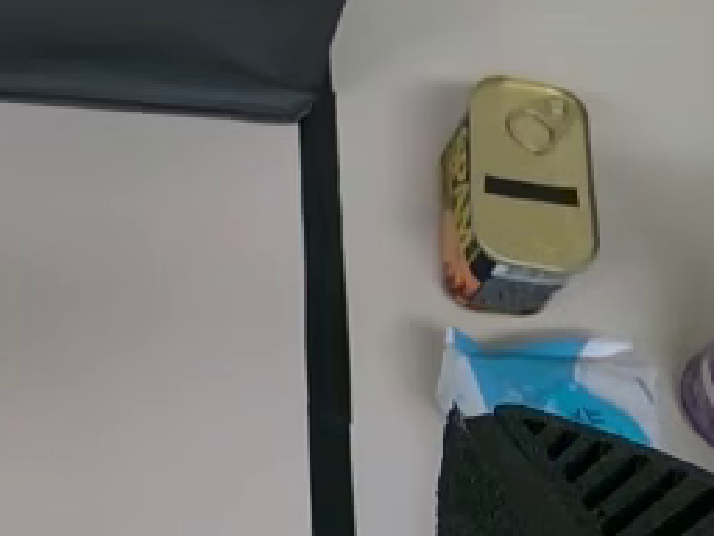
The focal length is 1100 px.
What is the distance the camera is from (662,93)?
61.6cm

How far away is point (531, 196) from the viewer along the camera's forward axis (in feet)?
1.655

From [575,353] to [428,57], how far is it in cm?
18.6

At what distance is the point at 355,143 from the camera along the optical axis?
0.553m

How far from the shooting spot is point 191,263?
0.497 meters

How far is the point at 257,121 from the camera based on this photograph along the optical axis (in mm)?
546

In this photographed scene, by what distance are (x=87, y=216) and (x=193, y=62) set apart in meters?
0.087

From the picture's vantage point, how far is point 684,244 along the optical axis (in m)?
0.569

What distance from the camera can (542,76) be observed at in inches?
23.75

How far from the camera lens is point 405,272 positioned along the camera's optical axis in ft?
1.715

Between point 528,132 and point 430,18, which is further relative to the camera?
point 430,18

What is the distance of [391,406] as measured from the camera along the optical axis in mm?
486

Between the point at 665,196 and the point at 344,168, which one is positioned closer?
the point at 344,168

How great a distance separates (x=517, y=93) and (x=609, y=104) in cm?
9.0

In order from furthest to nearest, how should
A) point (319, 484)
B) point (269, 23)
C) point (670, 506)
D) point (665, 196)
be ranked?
point (665, 196) → point (269, 23) → point (319, 484) → point (670, 506)

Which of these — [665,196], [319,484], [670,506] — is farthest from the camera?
[665,196]

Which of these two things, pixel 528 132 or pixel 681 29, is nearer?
pixel 528 132

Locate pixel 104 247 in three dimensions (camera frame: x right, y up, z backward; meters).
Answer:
(-0.114, 0.010, -0.491)

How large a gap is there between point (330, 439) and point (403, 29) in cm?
23.6

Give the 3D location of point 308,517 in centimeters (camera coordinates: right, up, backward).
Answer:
(-2.0, -10.3, -45.1)

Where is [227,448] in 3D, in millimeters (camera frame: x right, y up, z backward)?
(-54, -76, -457)

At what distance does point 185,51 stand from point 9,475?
0.209m

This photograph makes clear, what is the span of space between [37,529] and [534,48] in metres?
0.361
